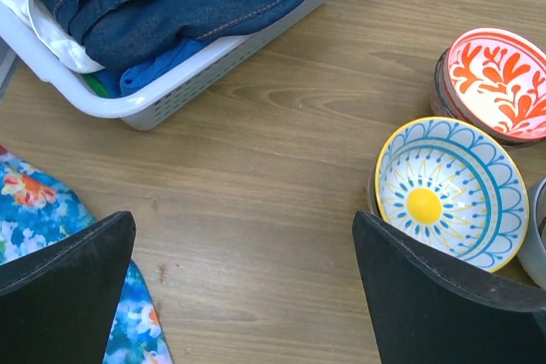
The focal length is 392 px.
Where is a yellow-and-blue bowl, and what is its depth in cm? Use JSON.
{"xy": [451, 191], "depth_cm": 33.2}
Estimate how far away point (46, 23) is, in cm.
30.7
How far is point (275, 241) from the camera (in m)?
0.34
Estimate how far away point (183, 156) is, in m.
0.36
